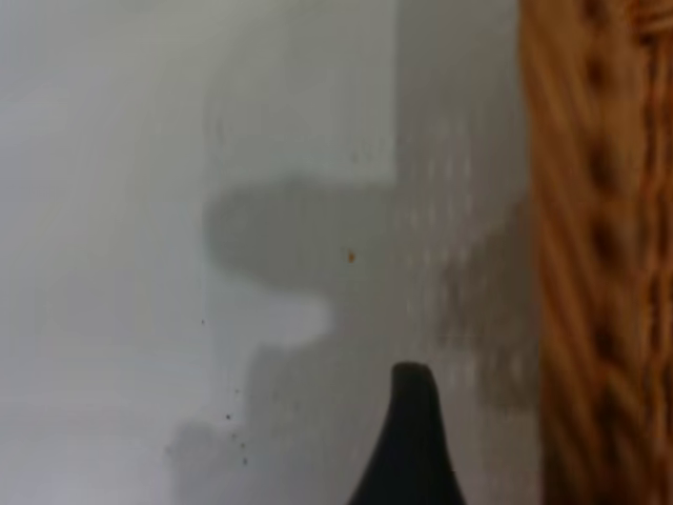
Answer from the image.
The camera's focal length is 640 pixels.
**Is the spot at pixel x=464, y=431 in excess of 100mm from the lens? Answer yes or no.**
yes

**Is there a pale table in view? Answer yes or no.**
yes

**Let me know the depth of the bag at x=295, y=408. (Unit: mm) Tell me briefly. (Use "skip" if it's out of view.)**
skip

